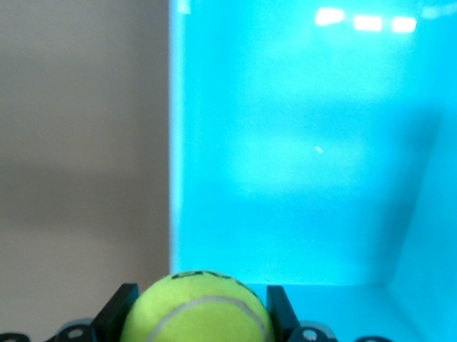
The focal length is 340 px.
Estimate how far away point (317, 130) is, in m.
0.294
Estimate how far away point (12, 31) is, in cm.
25.0
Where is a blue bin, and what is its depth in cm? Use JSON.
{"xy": [338, 93], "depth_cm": 28.3}
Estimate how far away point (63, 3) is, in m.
0.245
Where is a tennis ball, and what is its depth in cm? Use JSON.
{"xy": [198, 328], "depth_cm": 11.6}
